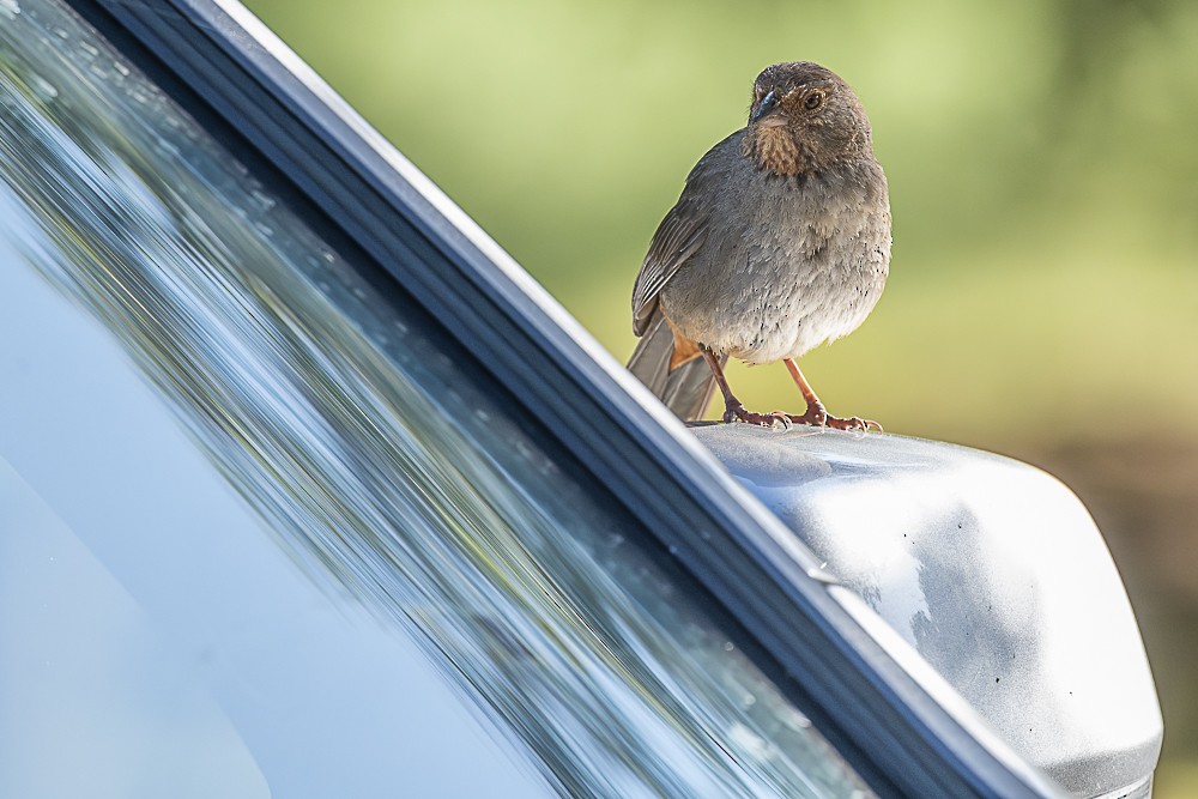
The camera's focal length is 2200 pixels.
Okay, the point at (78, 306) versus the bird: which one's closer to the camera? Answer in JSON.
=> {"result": "point at (78, 306)"}
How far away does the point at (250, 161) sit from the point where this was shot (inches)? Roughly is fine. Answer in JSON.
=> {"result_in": 16}
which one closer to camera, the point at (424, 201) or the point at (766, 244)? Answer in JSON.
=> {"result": "point at (424, 201)"}
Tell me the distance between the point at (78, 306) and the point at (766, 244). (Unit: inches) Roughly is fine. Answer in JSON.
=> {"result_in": 15}
